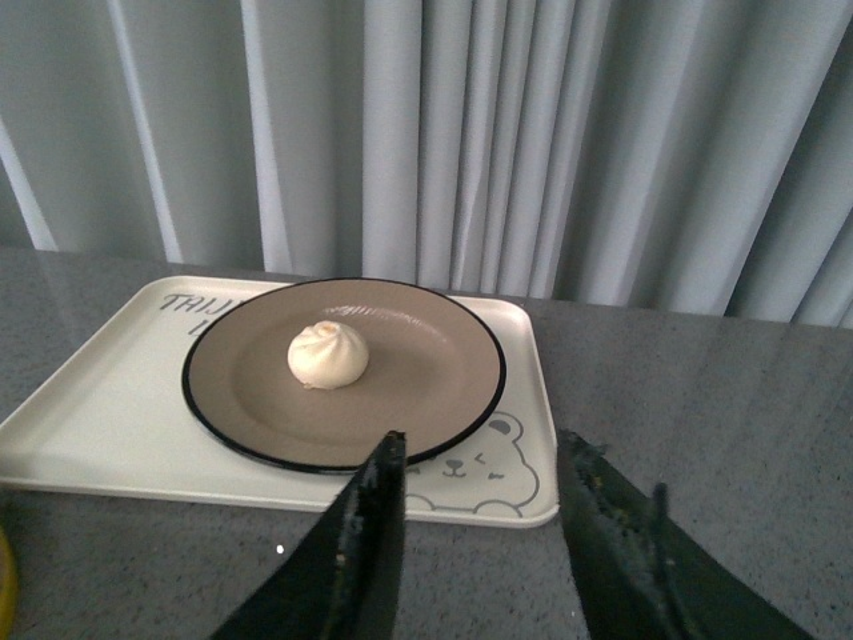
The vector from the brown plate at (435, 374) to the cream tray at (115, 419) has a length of 242 mm.
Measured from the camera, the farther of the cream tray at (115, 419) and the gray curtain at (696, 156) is the gray curtain.
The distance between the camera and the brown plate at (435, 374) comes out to 413 mm.
